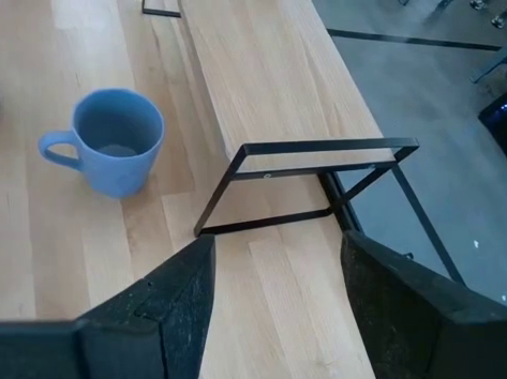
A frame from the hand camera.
Is the gripper opening of 160 mm wide enough to fit around the mug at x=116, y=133? Answer yes or no.
Answer:
yes
If the camera stays put, does the handle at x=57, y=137 need to go right or left to end up horizontally centred?
Answer:
right
Must the mug go left or right to be in the horizontal centre of the picture?
Answer:
right
